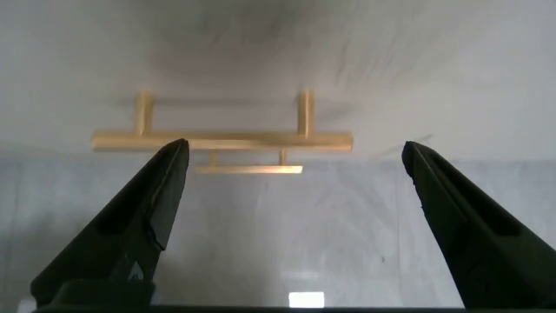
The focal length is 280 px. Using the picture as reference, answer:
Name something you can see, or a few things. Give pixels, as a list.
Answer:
- handle (222, 138)

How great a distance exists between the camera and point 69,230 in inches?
20.35

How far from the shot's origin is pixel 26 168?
528mm

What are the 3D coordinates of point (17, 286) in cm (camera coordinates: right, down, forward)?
(-46.7, 23.7, 50.8)

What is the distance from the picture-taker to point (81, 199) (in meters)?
0.521

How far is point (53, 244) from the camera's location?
1.687 feet

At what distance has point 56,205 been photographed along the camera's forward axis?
51.9 centimetres

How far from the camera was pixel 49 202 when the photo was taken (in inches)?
20.45

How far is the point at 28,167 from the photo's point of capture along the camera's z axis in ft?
1.733

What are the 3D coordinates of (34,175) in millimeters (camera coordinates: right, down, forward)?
(-453, 37, 525)

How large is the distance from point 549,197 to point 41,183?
0.969 m

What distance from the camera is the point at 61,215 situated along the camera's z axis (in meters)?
0.517

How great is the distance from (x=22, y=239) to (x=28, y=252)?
0.026 meters
